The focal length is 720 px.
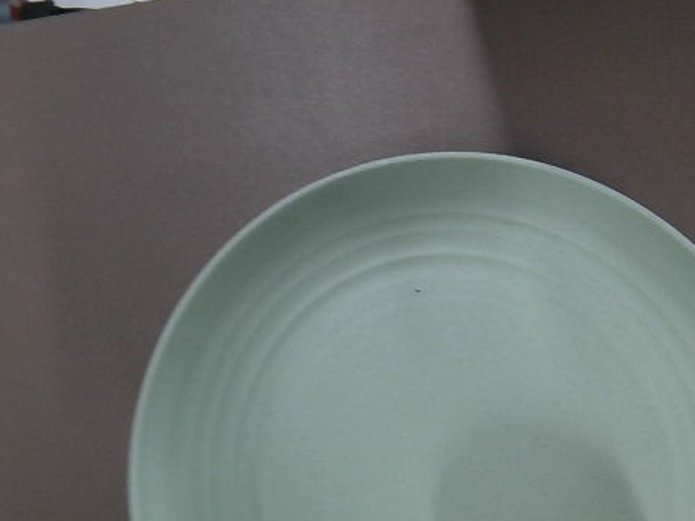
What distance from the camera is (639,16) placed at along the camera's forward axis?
0.311 meters

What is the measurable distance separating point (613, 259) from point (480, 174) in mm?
59

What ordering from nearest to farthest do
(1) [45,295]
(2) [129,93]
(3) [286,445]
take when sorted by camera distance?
(3) [286,445]
(1) [45,295]
(2) [129,93]

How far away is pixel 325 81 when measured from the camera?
304 millimetres

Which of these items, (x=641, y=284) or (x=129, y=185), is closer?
(x=641, y=284)

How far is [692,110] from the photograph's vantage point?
300 millimetres

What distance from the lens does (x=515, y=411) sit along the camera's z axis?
265mm

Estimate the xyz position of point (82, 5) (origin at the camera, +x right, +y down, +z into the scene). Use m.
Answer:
(-0.156, -0.150, 0.425)

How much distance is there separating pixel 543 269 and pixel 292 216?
0.097m

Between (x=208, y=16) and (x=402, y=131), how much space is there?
9.8cm

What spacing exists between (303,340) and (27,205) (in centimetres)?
12.8

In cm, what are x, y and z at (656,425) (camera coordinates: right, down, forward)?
(11.3, 6.1, 26.2)

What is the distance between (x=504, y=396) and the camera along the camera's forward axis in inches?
10.47

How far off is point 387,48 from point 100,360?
174 millimetres

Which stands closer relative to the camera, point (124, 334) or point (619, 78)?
point (124, 334)

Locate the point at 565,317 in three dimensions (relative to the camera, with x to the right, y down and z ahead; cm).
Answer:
(8.2, 2.1, 27.2)

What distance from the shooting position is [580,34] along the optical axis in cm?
30.9

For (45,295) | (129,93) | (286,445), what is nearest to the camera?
(286,445)

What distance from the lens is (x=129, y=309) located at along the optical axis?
28.0 cm

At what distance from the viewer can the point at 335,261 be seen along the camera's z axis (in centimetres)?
27.0

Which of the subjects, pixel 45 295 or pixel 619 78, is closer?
pixel 45 295

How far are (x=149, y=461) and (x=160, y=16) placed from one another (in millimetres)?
189

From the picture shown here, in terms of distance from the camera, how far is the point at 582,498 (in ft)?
0.842
